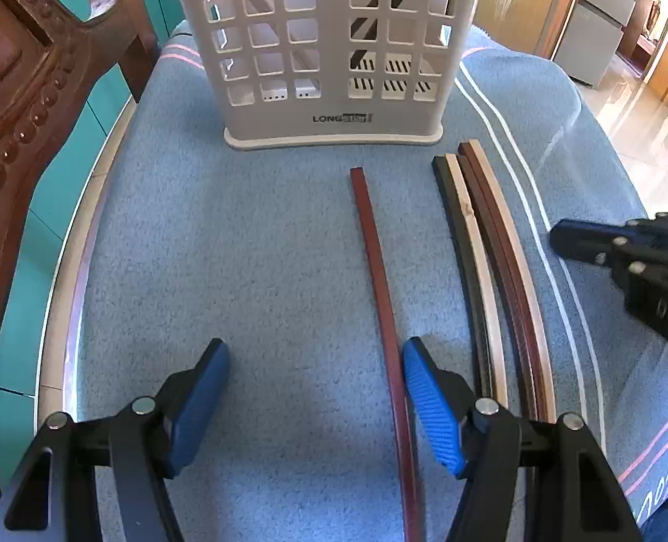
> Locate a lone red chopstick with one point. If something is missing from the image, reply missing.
(377, 267)
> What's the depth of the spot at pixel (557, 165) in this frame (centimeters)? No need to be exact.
About 16cm
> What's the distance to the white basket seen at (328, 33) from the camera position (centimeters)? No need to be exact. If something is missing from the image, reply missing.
About 11cm
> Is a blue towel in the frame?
Yes
